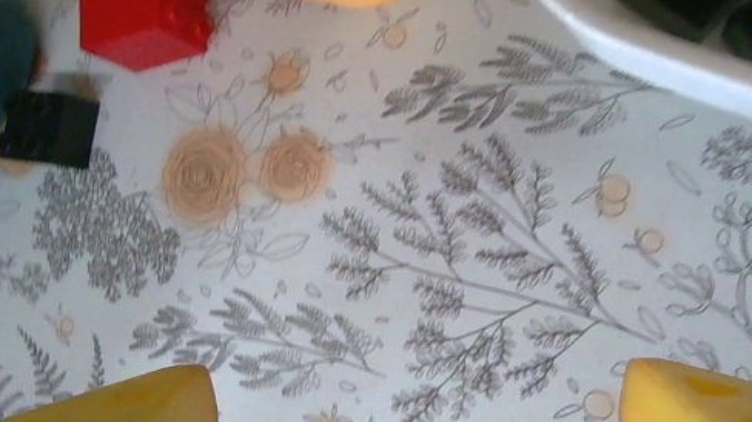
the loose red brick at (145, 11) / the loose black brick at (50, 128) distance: 3 in
